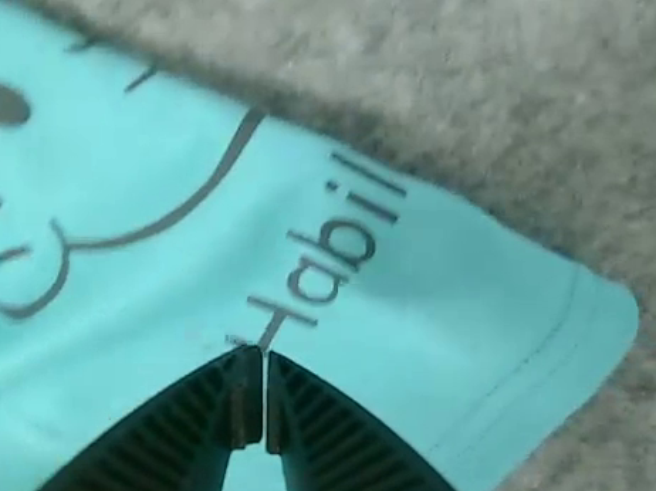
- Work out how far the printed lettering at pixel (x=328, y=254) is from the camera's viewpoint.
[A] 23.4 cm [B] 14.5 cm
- B
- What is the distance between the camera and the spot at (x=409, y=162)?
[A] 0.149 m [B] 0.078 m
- A
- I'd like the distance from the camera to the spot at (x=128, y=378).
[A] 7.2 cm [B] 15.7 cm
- B
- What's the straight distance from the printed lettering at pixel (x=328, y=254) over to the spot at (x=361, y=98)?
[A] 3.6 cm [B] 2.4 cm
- A
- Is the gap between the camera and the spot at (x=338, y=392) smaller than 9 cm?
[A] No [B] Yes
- A
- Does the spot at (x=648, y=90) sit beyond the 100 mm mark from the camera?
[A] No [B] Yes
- B
